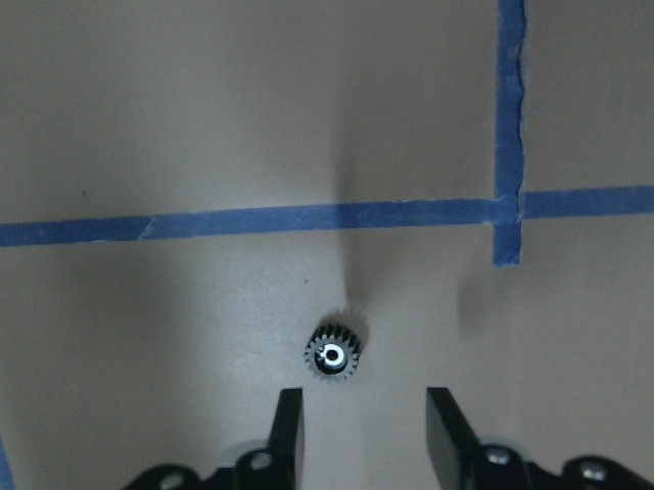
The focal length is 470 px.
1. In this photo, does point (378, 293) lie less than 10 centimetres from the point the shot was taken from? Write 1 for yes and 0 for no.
0
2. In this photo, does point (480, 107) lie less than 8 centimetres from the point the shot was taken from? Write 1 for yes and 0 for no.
0
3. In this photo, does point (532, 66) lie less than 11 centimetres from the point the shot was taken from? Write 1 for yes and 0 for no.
0
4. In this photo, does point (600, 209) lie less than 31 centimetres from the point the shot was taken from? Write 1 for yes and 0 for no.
1
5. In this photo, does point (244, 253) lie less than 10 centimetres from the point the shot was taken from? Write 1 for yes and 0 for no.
0
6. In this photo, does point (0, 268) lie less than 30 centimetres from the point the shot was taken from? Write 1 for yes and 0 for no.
1
